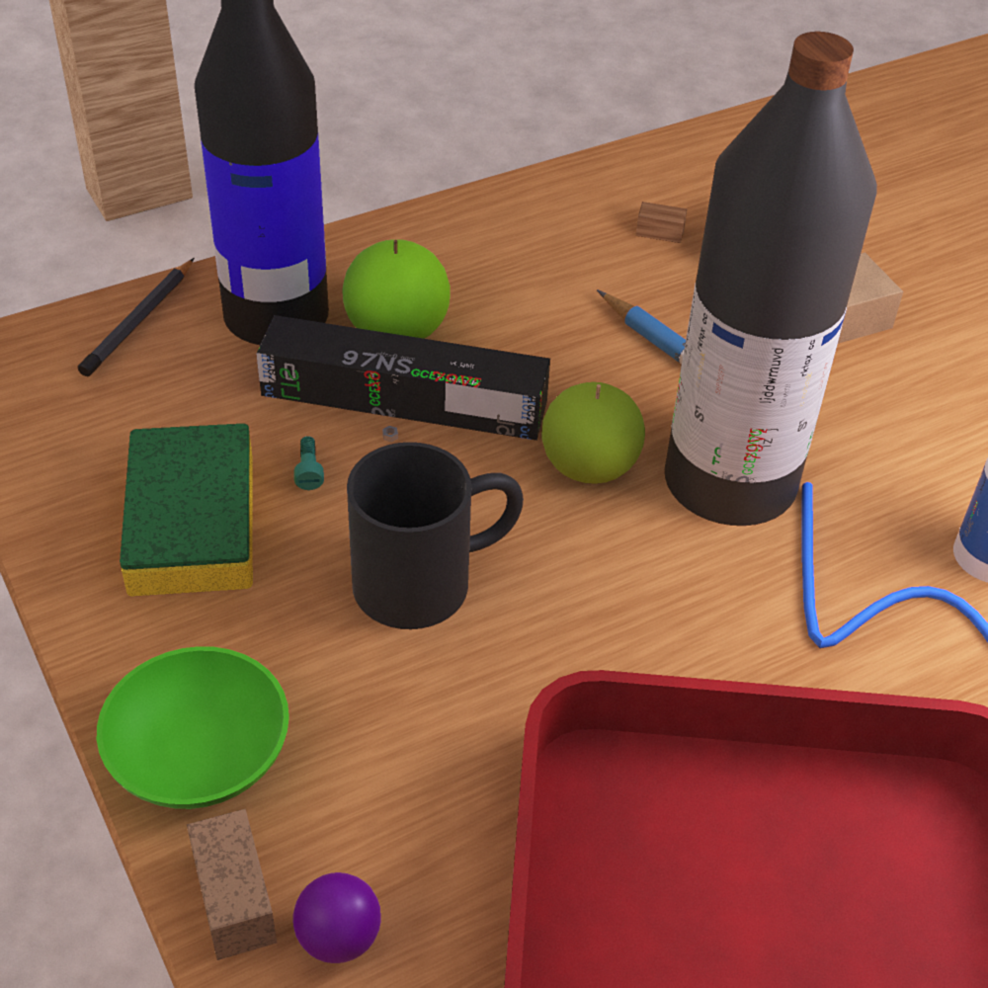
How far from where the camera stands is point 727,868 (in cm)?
77.0

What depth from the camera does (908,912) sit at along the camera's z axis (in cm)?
75.6

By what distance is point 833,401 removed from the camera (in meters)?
1.026

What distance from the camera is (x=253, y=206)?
3.149 feet

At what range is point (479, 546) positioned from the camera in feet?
2.932

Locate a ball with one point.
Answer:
(337, 918)

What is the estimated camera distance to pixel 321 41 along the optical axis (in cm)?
271.7

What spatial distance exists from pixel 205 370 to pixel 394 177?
4.823ft

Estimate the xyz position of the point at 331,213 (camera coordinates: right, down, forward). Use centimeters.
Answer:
(-25.8, -44.5, 235.4)

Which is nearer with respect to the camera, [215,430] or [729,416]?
[729,416]

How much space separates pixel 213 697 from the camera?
829 millimetres

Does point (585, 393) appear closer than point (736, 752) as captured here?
No

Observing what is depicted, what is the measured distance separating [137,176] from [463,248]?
130.8 centimetres

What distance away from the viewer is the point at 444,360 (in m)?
0.981

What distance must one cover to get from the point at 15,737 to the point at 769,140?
1.208m

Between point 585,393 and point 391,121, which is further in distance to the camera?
point 391,121

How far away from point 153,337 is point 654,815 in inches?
19.80

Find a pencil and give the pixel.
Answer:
(132, 320)

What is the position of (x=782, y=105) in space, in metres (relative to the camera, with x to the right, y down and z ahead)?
(0.149, -0.200, 0.763)
